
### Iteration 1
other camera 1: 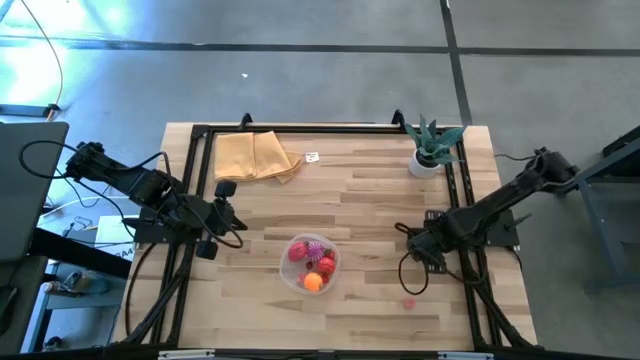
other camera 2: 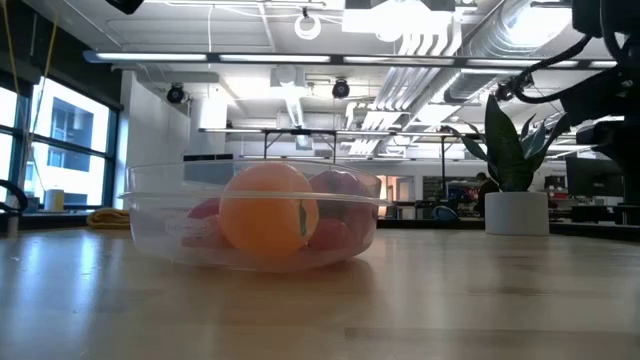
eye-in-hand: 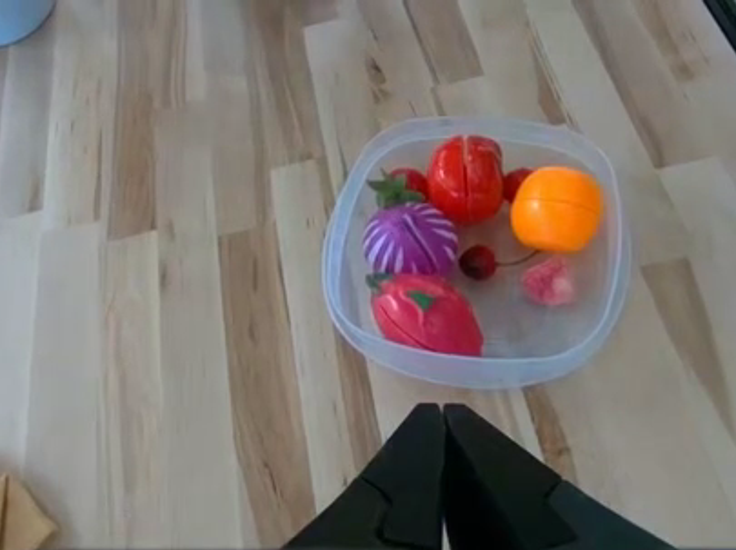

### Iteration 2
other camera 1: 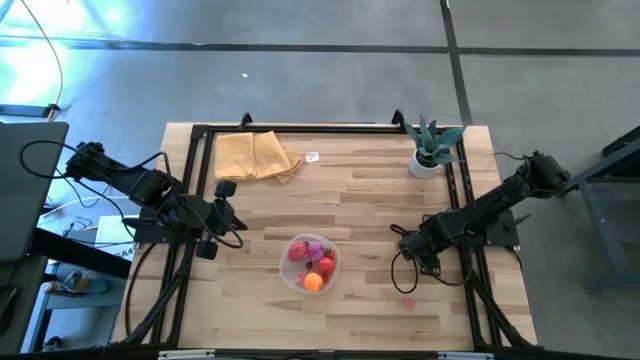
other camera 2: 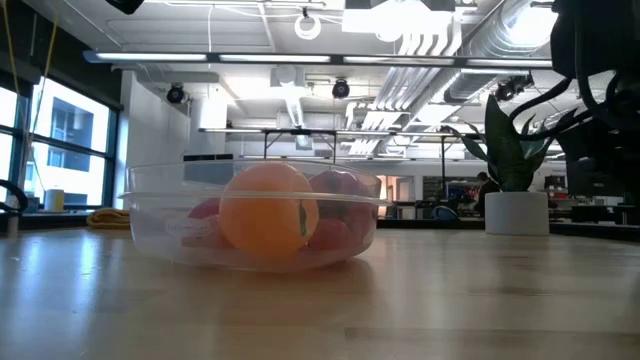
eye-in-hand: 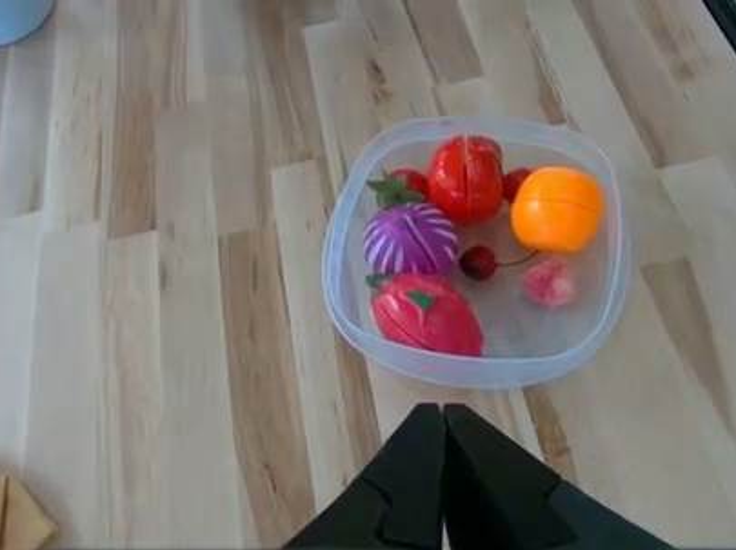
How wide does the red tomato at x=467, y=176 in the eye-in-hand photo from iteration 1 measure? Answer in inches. I'd put it at 1.8 inches.
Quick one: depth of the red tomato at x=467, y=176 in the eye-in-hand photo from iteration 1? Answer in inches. Estimated at 14.0 inches.
